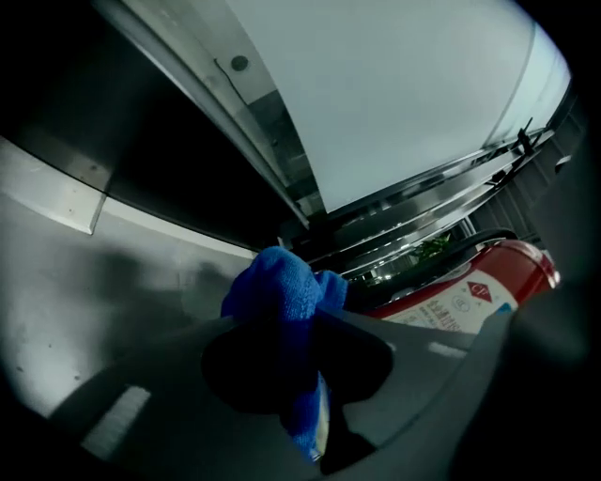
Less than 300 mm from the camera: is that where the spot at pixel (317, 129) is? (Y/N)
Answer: Y
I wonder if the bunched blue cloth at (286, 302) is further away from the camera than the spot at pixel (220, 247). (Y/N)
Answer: N
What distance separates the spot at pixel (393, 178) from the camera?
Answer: 257 mm
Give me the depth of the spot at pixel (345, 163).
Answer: 201 mm
